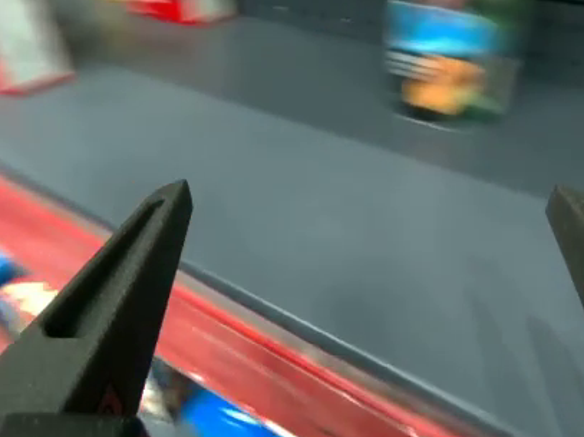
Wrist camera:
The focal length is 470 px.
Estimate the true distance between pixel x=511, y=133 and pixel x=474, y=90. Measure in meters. 0.04 m
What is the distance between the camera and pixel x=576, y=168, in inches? 11 in
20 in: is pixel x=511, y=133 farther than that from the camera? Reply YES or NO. NO
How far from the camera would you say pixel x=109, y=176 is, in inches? 12 in
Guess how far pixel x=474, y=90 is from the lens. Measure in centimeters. 31 cm
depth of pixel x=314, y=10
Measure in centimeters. 46 cm
